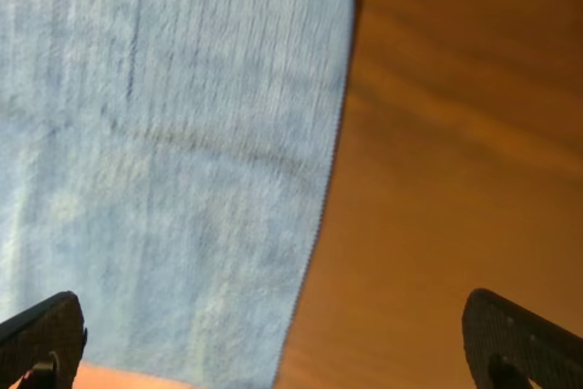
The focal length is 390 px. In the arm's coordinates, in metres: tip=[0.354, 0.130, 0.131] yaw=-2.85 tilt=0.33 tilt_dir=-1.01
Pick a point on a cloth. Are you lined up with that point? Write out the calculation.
Cloth: at (114, 101)
Spot straight below the gripper: (290, 210)
Gap right in the image ~ -0.108 m
Gap up in the image ~ 0.065 m
Image right, in the arm's axes = (cos(yaw), sin(yaw)) = (cos(-2.85), sin(-2.85)) = (-0.958, -0.287)
Image up, in the arm's axes = (-sin(yaw), cos(yaw)) = (0.287, -0.958)
Move = gap right * image right + gap up * image up = -0.108 * (-0.958, -0.287) + 0.065 * (0.287, -0.958) = (0.122, -0.031) m
Goal = tip + move = (0.354, 0.130) + (0.122, -0.031) = (0.476, 0.099) m
Length of the move = sqrt(0.122**2 + (-0.031)**2) = 0.126 m
Lined up (within 0.02 m)? 0.126 >= 0.02, so no
